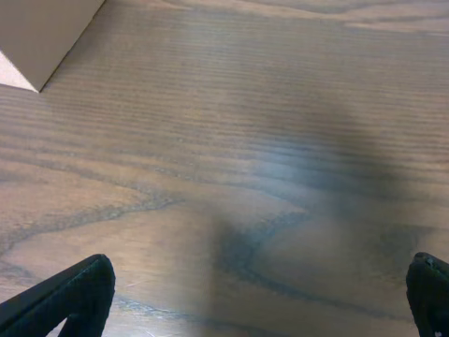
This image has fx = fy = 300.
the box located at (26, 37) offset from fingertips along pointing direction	14.8 cm
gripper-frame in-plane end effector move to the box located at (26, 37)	Left by 15.7 cm / up by 6.6 cm
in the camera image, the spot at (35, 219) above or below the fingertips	Above
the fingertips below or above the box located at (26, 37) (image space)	Below
